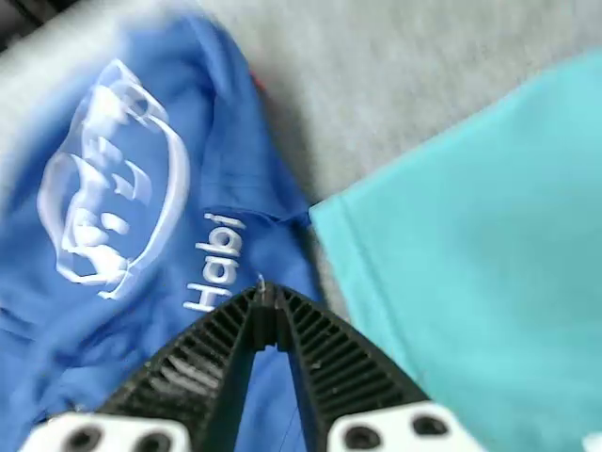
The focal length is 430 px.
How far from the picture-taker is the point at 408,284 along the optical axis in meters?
0.206

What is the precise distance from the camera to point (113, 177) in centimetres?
25.1

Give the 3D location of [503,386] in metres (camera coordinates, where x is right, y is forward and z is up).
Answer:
(0.089, 0.179, -0.068)

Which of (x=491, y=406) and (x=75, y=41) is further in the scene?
(x=75, y=41)

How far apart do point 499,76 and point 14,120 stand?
0.398 m

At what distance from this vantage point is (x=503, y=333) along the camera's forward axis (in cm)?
18.3

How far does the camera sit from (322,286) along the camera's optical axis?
226mm

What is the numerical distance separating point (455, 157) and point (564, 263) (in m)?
0.066

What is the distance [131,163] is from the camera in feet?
0.796

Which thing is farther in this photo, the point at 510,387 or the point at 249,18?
the point at 249,18

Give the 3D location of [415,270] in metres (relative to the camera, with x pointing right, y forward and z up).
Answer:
(0.060, 0.207, -0.023)

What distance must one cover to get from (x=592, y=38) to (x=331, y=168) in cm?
13.7

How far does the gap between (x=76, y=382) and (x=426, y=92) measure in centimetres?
24.9

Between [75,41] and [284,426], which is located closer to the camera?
[284,426]

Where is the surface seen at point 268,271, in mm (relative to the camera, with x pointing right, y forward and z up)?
(-12, 223, -25)

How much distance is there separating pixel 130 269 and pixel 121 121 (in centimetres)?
8.6

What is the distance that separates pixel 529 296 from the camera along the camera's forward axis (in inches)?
7.18

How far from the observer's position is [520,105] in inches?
8.04

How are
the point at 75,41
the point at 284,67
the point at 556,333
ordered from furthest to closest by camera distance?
the point at 75,41
the point at 284,67
the point at 556,333

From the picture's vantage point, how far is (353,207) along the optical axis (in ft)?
0.737

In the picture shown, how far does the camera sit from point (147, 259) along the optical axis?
0.738 ft

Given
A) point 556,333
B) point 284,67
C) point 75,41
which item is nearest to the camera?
point 556,333

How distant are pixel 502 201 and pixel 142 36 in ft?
0.723
